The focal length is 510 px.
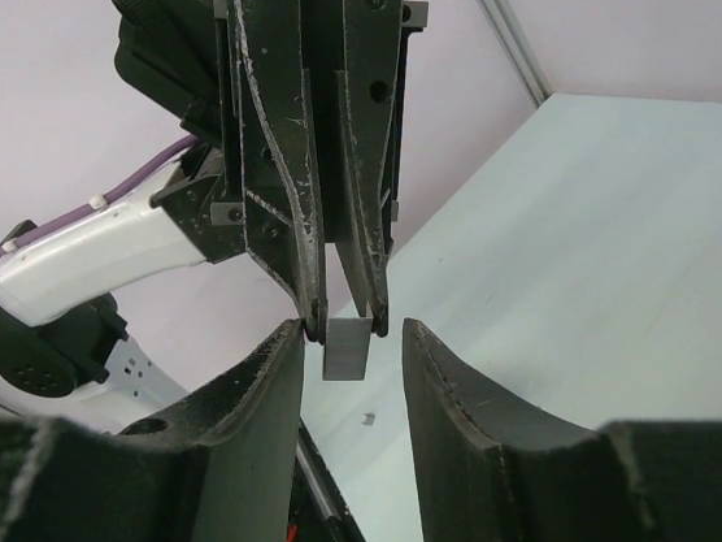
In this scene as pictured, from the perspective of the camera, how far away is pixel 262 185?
0.631ft

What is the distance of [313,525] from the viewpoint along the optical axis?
607 mm

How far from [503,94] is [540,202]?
24.2 cm

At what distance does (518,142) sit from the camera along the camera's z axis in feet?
2.911

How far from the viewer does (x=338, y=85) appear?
171 mm

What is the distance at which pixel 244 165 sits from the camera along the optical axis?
7.54 inches

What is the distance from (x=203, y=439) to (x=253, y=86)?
129mm

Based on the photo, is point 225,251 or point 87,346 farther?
point 87,346

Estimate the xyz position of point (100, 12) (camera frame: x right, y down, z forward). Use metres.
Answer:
(-0.325, -0.323, 0.623)

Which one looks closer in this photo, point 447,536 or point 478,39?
point 447,536

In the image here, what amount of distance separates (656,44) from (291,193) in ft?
2.231

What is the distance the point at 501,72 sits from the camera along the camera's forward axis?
86.1 cm

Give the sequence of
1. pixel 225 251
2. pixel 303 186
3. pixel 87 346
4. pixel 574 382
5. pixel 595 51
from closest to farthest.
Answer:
pixel 303 186 < pixel 225 251 < pixel 87 346 < pixel 574 382 < pixel 595 51

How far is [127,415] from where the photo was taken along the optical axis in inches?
19.41

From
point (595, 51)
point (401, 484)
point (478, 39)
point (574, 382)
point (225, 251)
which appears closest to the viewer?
point (225, 251)

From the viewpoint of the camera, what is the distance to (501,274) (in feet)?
2.302

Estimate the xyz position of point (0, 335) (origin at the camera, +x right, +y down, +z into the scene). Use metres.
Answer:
(-0.282, 0.051, 0.390)

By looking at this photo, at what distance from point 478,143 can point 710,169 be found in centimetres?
37.6

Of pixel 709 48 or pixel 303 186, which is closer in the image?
pixel 303 186

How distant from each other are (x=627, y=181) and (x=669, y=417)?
0.333 m

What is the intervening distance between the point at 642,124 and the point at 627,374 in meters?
0.401

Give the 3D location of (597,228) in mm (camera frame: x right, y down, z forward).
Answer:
(302, -55, 646)

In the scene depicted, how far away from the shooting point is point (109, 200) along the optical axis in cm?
35.0
